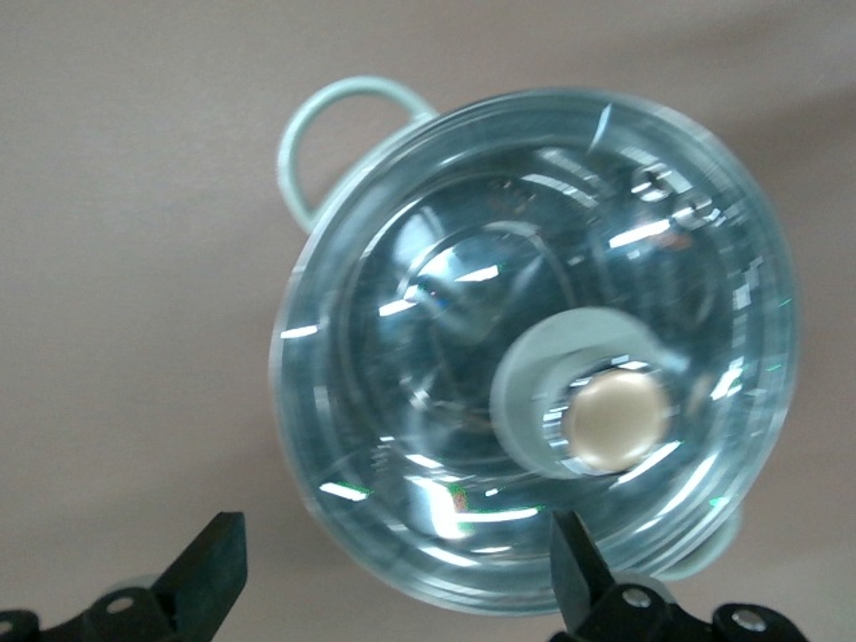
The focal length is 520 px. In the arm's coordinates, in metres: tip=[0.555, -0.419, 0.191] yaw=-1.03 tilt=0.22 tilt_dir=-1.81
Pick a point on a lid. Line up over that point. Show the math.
Lid: at (613, 397)
Spot straight below the gripper: (371, 351)
Error right in the picture ≈ 0.074 m
Error up in the picture ≈ 0.032 m (measured parallel to the ground, though from here the point appears below the landing spot)
Picture right, in the arm's axes = (cos(yaw), sin(yaw)) = (cos(-1.03), sin(-1.03)) = (0.515, -0.857)
Picture up, in the arm's axes = (-sin(yaw), cos(yaw)) = (0.857, 0.515)
Move = error right * picture right + error up * picture up = 0.074 * (0.515, -0.857) + 0.032 * (0.857, 0.515) = (0.066, -0.047) m
New position = tip + move = (0.555, -0.419) + (0.066, -0.047) = (0.621, -0.466) m
Distance to move = sqrt(0.066^2 + (-0.047)^2) = 0.081 m
Lined up before moving (within 0.02 m)? 0.081 >= 0.02, so no
